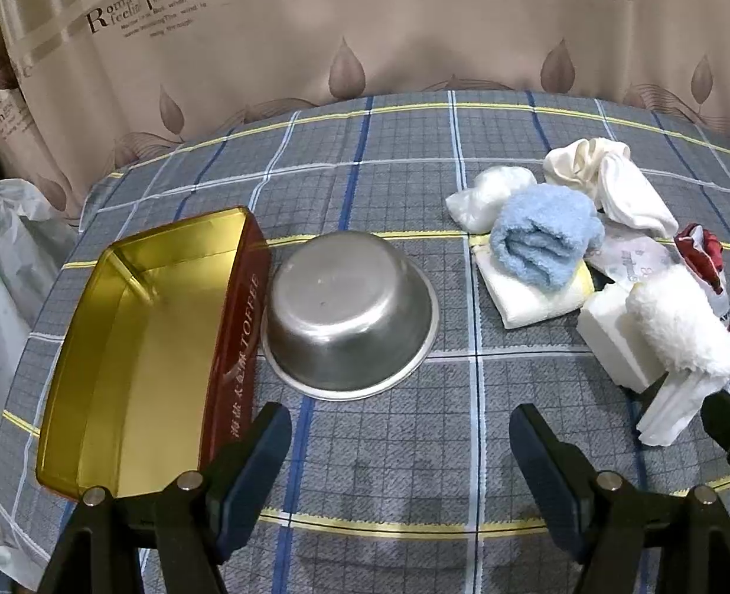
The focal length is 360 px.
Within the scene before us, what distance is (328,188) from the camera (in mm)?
341

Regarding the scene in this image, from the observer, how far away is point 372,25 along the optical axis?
35.2cm

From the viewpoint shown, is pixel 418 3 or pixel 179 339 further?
pixel 418 3

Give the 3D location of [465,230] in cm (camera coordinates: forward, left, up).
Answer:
(27.9, -7.9, 5.4)

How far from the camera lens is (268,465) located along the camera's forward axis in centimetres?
9.0

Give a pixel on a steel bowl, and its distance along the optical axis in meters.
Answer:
(346,313), 0.207 meters

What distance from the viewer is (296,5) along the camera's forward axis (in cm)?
33.0

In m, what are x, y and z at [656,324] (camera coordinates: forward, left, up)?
(0.142, -0.149, -0.013)

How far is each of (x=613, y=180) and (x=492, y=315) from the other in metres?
0.146

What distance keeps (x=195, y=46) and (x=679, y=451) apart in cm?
65.2

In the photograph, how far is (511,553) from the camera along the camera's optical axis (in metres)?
0.143

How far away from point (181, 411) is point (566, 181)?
1.156ft

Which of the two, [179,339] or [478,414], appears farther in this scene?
[179,339]

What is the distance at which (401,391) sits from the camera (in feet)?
0.704

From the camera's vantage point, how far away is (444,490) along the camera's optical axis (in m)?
0.173

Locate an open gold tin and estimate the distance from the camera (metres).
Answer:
[140,349], 0.267 metres

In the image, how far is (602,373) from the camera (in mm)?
192

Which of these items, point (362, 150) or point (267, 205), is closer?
point (267, 205)

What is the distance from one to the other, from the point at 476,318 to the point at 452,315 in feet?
0.055
